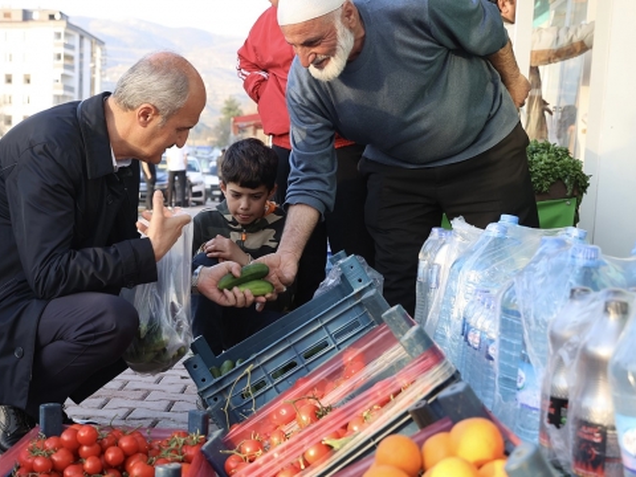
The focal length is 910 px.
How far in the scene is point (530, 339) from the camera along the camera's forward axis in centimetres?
226

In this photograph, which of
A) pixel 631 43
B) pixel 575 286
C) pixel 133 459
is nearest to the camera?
pixel 575 286

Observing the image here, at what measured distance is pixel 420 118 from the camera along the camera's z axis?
3964mm

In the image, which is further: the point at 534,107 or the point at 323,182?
the point at 534,107

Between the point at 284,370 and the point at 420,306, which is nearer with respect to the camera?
the point at 284,370

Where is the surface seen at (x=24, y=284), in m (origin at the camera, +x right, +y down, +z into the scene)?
(-1.18, 0.18, 3.61)

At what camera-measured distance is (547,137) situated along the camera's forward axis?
7784 mm

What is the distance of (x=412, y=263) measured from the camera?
4265mm

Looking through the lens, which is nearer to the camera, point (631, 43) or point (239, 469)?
point (239, 469)

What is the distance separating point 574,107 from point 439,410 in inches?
213

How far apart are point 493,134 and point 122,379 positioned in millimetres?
2897

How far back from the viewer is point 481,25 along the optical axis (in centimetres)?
385

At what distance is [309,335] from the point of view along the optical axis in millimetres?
3332

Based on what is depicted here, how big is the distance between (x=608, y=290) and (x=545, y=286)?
0.51m

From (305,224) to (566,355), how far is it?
2.16 m

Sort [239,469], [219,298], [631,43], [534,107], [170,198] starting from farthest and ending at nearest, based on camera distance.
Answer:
[170,198] → [534,107] → [631,43] → [219,298] → [239,469]

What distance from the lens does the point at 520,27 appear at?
7.16 meters

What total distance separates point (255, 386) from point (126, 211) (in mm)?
1105

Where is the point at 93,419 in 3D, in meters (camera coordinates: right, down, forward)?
(-1.14, 0.92, 4.59)

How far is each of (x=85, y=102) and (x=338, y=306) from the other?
4.52 ft

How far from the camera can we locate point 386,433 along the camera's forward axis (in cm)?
229

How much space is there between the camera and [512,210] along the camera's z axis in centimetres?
412

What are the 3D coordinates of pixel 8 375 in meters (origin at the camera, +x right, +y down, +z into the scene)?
(-1.21, 0.54, 3.53)
